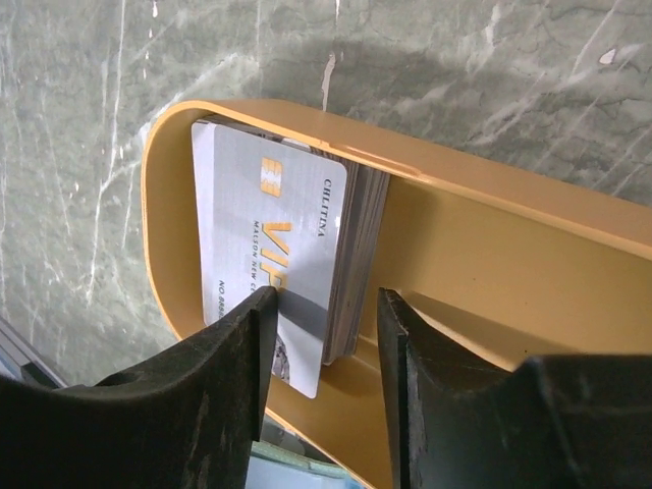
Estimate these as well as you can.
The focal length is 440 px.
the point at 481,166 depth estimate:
0.109 m
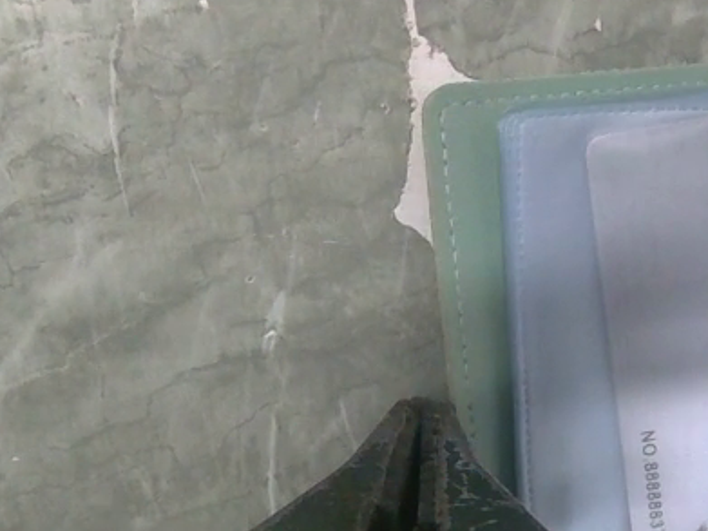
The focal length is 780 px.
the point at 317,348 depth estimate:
0.146 m
